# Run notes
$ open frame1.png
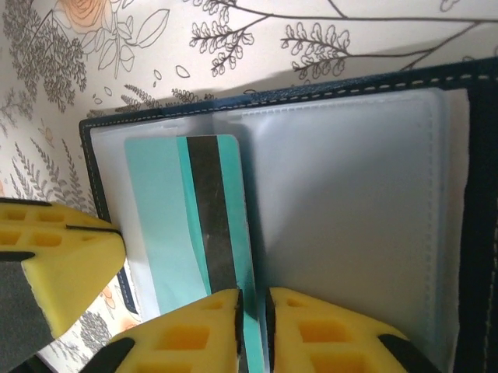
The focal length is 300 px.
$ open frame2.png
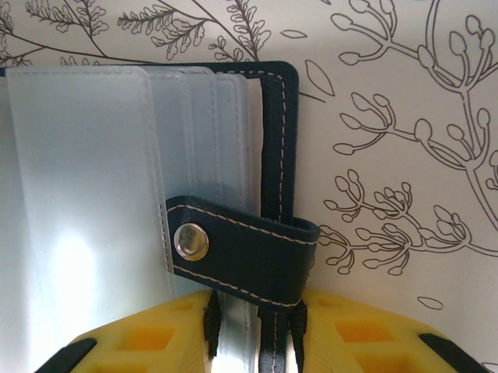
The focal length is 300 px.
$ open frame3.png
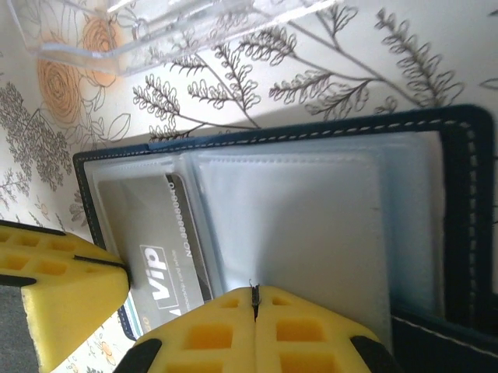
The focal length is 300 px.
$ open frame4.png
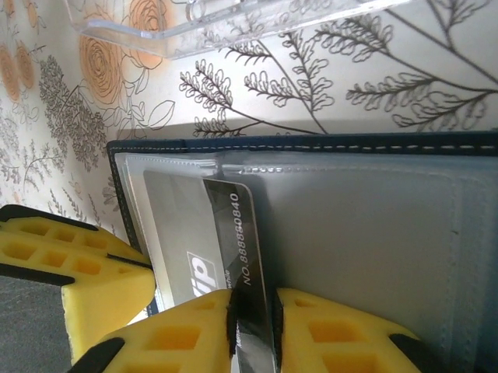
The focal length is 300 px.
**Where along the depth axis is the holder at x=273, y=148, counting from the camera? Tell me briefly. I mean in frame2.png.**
Estimated at 3.1 inches.

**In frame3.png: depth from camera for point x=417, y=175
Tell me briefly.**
Estimated at 2.4 inches.

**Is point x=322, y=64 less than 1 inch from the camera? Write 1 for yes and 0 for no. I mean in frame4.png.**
0

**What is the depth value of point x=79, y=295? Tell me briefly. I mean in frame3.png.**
Roughly 4.4 inches.

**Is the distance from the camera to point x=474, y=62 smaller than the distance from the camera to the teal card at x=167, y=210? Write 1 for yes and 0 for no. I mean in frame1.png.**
1

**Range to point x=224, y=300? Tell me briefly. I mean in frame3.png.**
3.2 inches, roughly.

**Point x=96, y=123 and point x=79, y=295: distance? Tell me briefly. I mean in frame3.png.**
Roughly 2.9 inches.

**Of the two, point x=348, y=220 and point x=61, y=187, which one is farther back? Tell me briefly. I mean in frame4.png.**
point x=61, y=187

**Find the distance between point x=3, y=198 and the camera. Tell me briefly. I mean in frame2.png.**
About 3.6 inches.

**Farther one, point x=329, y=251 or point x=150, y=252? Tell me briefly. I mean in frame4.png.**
Point x=150, y=252, by depth.

